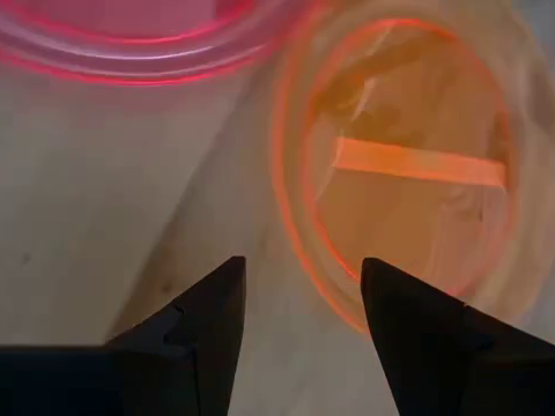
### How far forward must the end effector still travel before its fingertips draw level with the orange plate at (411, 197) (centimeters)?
5.3 cm

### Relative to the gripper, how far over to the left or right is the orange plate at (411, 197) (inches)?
right: 1.8 in

